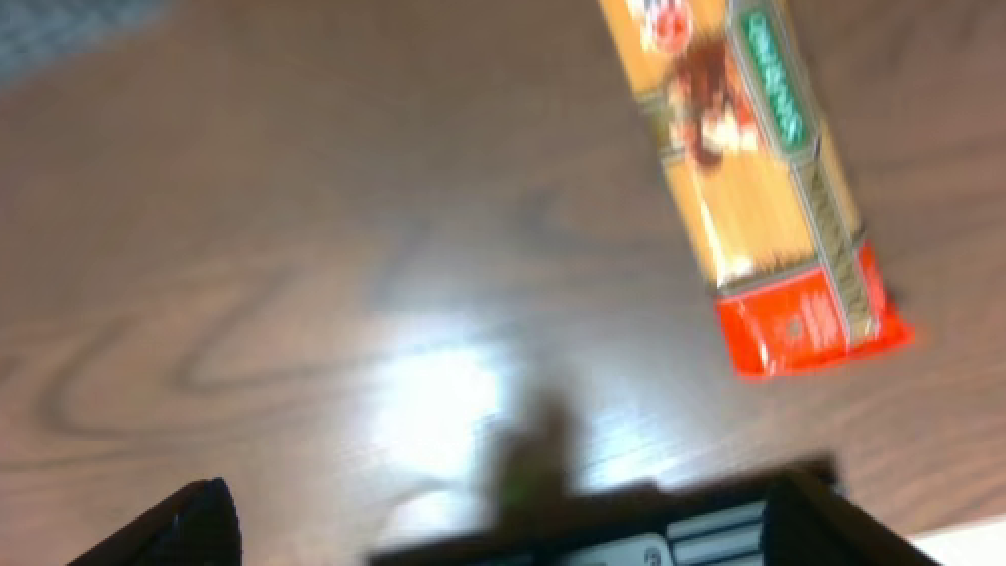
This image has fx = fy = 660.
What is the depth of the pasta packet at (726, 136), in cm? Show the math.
True span ≈ 7.6 cm
Edges: (661, 162), (817, 102)
Apparent span = sqrt((817 - 661)^2 + (162 - 102)^2) = 167 px
Depth = focal length * true span / apparent span = 660 * 7.6 / 167 = 30.0 cm
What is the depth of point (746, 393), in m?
0.375
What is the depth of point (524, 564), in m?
0.400
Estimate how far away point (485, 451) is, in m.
0.399
